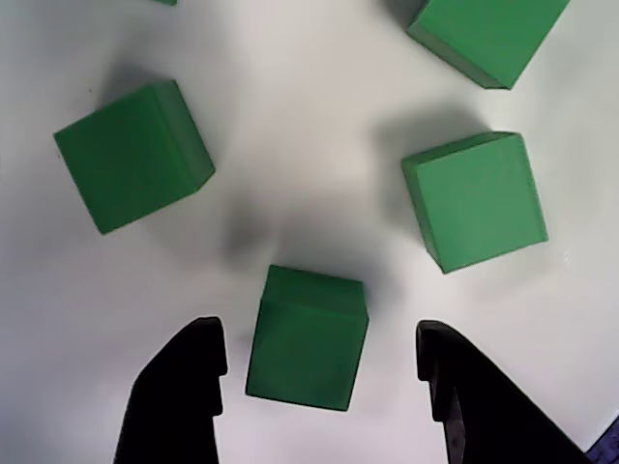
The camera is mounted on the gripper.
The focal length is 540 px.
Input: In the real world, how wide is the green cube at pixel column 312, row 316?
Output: 2.0 cm
